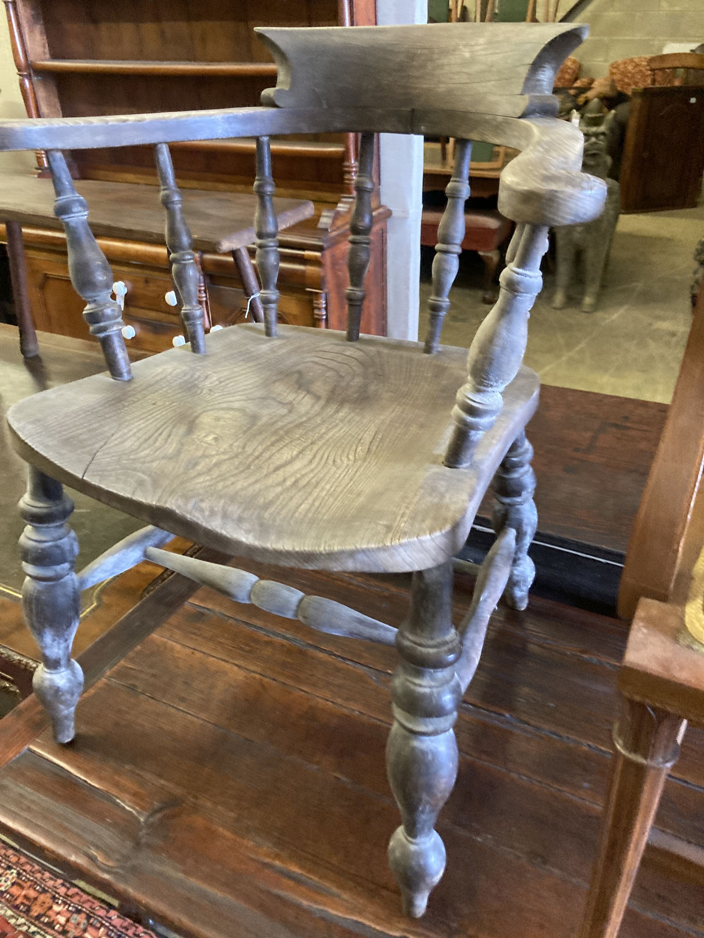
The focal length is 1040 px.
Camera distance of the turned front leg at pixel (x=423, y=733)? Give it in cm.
Estimated at 102.8 centimeters.
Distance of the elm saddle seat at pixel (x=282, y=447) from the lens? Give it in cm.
Approximately 108.5 centimeters.
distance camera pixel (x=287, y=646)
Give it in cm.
I'd estimate 140.9 centimeters.
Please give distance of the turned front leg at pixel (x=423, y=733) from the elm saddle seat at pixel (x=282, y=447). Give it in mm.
324 millimeters or so.
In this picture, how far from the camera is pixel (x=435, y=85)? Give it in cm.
Approximately 117.5 centimeters.
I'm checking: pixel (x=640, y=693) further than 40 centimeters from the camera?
yes
